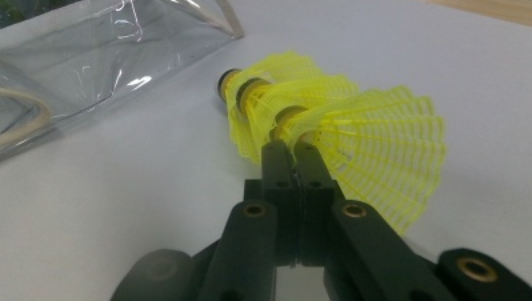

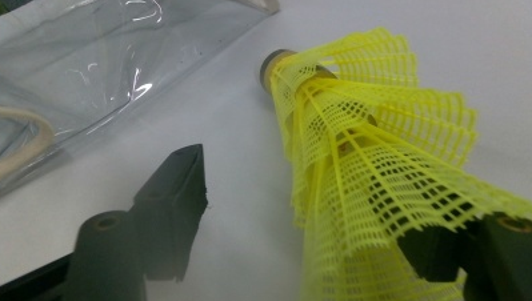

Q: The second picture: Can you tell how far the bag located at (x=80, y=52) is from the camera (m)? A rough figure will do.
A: 0.24m
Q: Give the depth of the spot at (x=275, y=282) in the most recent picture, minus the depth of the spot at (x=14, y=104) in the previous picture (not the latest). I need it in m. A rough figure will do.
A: -0.14m
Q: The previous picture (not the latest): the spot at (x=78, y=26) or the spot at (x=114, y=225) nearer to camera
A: The spot at (x=114, y=225)
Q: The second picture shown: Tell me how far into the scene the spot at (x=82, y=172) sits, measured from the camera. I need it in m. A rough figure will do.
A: 0.16m
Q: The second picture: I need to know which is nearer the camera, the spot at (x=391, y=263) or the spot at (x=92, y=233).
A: The spot at (x=92, y=233)
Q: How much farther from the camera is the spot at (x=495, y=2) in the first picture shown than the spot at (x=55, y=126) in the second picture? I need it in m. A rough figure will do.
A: 0.12m
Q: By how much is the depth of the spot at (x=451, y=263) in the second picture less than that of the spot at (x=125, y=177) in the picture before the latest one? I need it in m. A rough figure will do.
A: 0.12m
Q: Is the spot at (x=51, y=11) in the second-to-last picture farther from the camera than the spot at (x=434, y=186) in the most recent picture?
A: Yes
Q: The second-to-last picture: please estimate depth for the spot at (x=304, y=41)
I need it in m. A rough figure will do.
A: 0.26m
